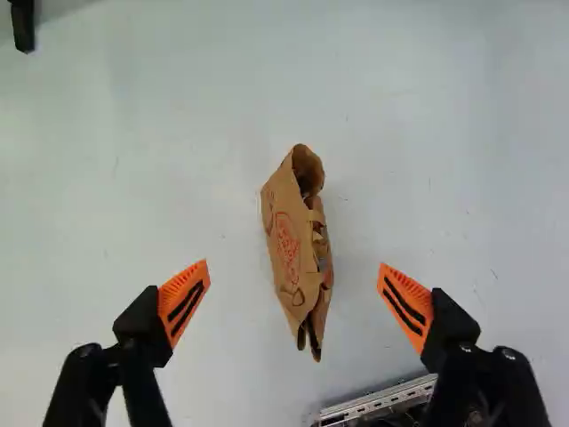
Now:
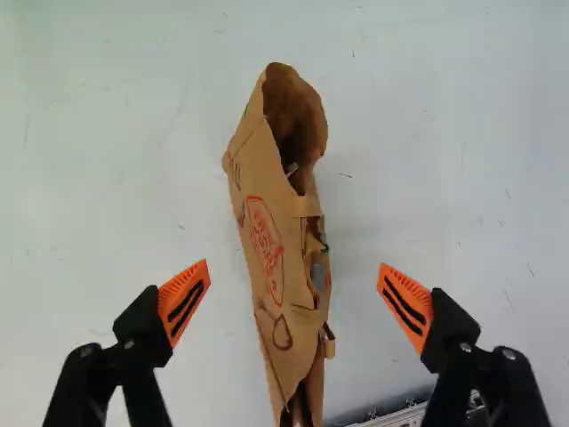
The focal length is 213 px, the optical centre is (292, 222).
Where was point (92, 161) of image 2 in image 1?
[163, 190]
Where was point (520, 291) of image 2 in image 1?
[487, 288]
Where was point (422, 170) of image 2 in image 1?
[399, 195]
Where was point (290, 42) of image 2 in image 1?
[303, 110]
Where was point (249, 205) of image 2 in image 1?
[277, 218]
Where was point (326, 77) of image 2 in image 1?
[328, 133]
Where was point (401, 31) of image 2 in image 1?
[379, 101]
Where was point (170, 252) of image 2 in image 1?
[214, 255]
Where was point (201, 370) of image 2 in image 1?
[231, 352]
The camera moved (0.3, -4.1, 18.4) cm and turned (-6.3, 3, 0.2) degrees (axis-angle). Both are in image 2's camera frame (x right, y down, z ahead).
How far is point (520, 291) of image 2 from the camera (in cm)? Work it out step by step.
Same point in image 1: (487, 288)
Lens distortion: too large to triangulate
Depth: about 50.8 cm
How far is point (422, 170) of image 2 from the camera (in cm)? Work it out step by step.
Same point in image 1: (399, 195)
Lens distortion: small
With the camera's turn undone = (399, 195) rotated by (6.3, -3, -0.2) degrees = (387, 171)
Shift in x = 387 - 422 = -35 px
Pixels from centre = 387 - 292 = 95 px
Depth = (focal length * move right - pixels from centre * move ahead) / shift = (213 * 0.3 - 95 * 18.4) / (-35) = (63.9 - 1748) / (-35) = -1684.1 / (-35) = 48.1 cm
